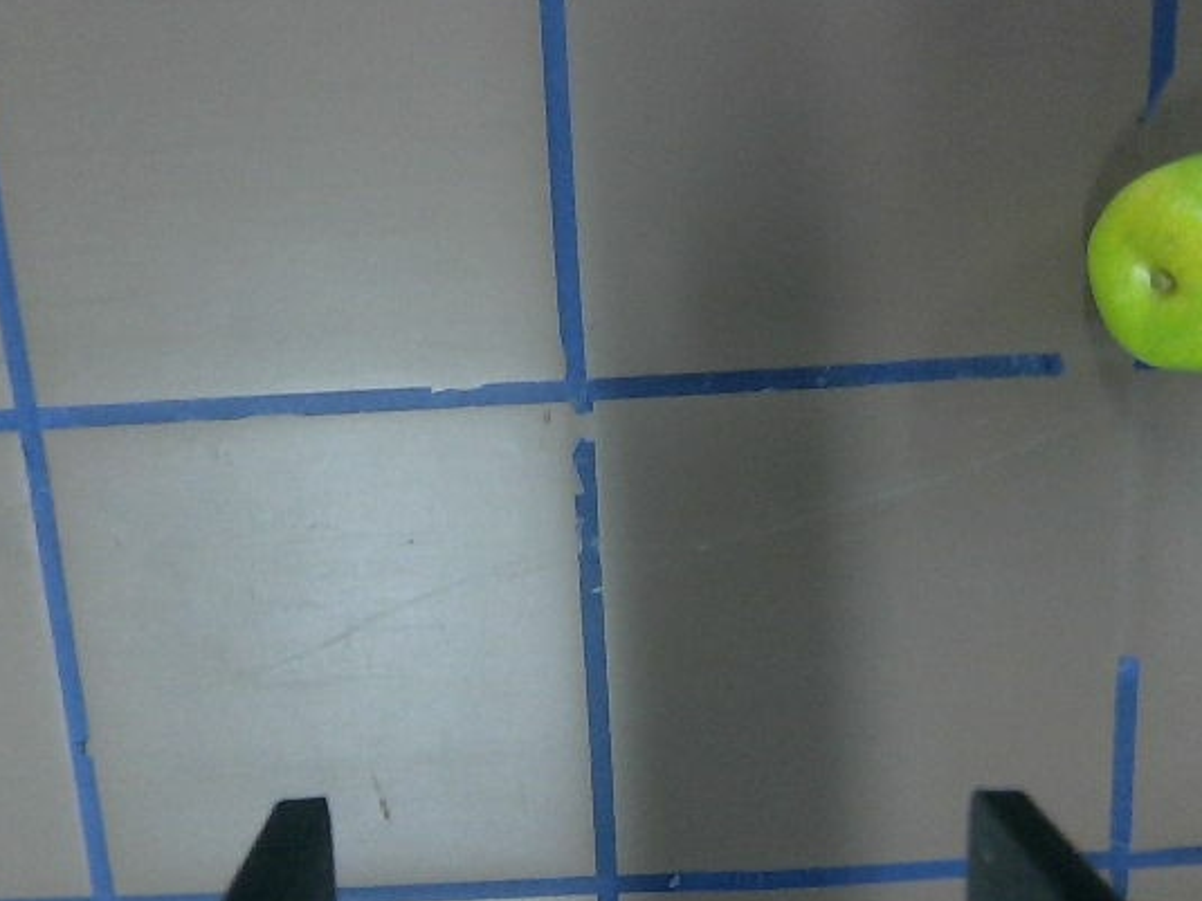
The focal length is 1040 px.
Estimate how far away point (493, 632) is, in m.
0.472
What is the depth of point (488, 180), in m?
0.434
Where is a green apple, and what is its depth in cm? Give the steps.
Pixel: (1182, 241)
Opposite edges: (1181, 158), (1181, 369)
Span in the image = 369 − 158 = 211 px
True span ≈ 7.9 cm
Depth = focal length × true span / span in the image = 1040 × 7.9 / 211 = 38.9 cm
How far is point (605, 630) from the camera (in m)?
0.471
